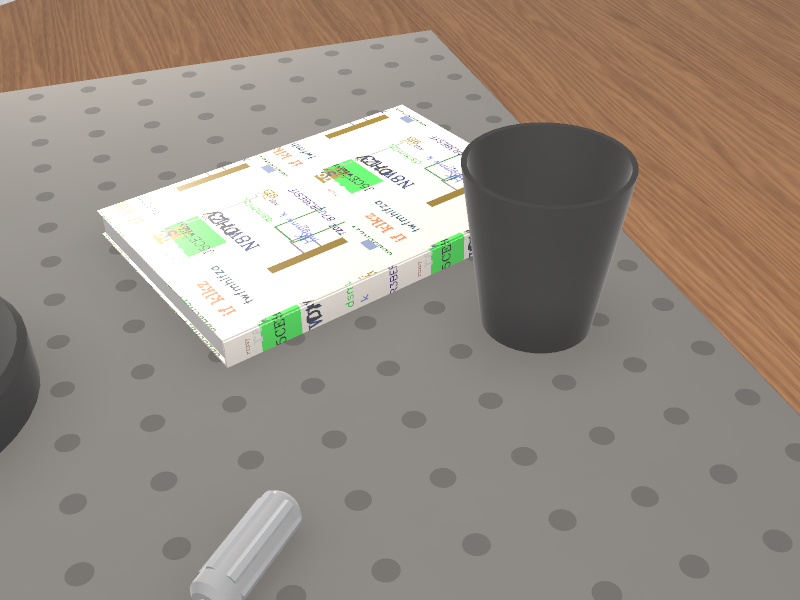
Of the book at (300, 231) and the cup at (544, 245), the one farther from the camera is the book.
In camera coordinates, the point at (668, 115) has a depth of 2617 mm.
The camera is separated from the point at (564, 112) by 2642 mm.
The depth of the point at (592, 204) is 453 mm.
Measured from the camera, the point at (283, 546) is 410 mm away.
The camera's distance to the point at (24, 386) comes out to 475 mm.
